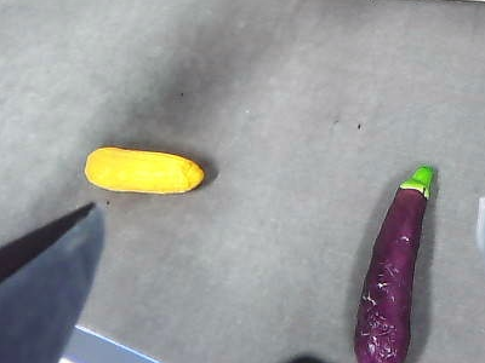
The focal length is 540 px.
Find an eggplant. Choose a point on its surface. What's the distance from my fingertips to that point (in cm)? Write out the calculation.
Where the fingertips would meet: at (298, 216), depth: about 13.4 cm
Eggplant: at (382, 333), depth: about 39.4 cm
Forward = object depth - fingertip depth = 39.4 - 13.4 = 26.0 cm
Right of the fingertips: about 6.0 cm
Down from the fingertips: about 13.5 cm
Distance = sqrt(forward^2 + right^2 + down^2) = sqrt(26.0^2 + 6.0^2 + 13.5^2) = 29.9 cm
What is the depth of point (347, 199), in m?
0.492
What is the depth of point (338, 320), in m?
0.448
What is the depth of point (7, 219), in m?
0.616
